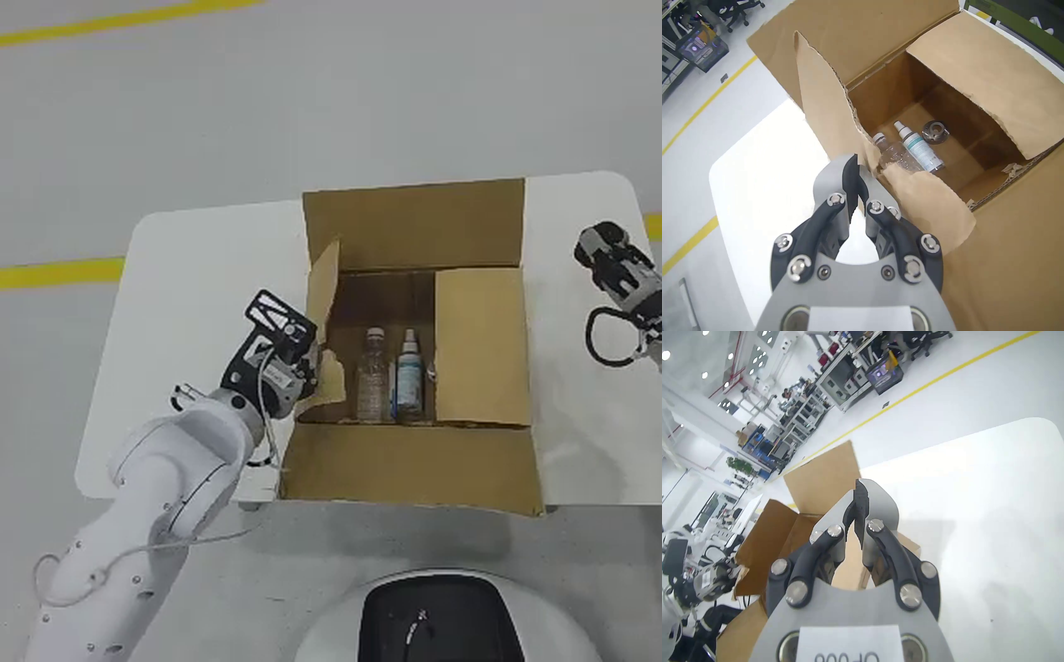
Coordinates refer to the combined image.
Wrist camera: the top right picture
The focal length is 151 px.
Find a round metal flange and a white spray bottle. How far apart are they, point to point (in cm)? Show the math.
Round metal flange: at (935, 132), depth: about 33.1 cm
White spray bottle: at (917, 147), depth: about 30.5 cm
Gap in the image plane: about 6.4 cm
Depth gap = 33.1 - 30.5 = 2.6 cm
Distance = sqrt(gap in the image plane^2 + depth gap^2) = sqrt(6.4^2 + 2.6^2) = 6.9 cm
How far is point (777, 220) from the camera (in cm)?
38.9
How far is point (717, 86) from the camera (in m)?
1.697
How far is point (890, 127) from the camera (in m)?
0.369
